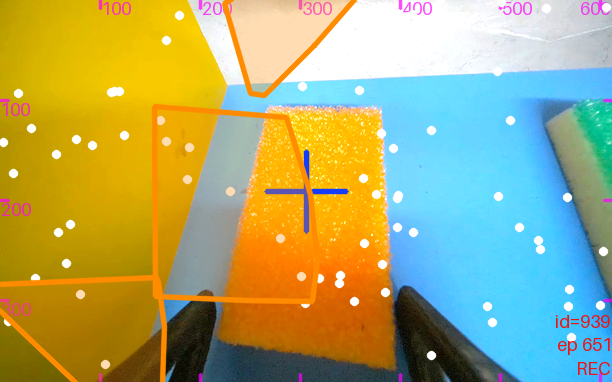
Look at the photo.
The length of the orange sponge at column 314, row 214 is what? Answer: Approximately 11.6 cm.
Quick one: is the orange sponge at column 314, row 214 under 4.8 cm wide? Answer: No.
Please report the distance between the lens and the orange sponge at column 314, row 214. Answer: Somewhere near 10.1 cm.
